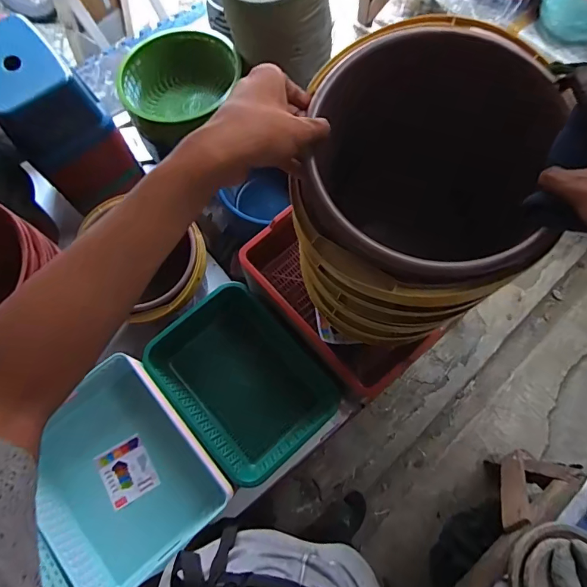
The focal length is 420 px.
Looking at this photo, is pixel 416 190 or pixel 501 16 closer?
pixel 416 190

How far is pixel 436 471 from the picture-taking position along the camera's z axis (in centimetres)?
142.8

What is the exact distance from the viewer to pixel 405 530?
135.4 cm

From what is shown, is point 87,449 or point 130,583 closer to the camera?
point 130,583

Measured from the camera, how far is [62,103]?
858 mm

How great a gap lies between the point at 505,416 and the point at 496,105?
118.7cm

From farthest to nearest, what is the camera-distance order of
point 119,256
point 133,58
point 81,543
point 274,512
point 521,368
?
point 521,368 > point 274,512 > point 133,58 > point 81,543 > point 119,256

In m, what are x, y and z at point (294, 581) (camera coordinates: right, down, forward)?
(0.002, 0.346, 0.498)

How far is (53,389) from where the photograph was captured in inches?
12.06

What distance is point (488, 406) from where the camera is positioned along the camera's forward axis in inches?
59.06

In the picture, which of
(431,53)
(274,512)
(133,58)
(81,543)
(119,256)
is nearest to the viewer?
(119,256)

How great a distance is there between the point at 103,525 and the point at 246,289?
1.623ft

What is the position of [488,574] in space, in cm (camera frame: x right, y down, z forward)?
(44.4, 64.0, 94.5)

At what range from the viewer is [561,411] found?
1442mm

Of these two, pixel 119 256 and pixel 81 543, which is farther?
pixel 81 543

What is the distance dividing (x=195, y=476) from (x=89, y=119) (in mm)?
774

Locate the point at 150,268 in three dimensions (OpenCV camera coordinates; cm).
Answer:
(-11.5, -2.0, 33.3)

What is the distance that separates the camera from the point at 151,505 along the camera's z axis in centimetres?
74.2

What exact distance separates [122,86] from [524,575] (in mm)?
1453

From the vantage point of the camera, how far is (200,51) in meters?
1.160

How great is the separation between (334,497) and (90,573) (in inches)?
32.66

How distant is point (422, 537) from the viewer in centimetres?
134.1

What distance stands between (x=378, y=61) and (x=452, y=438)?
49.60 inches
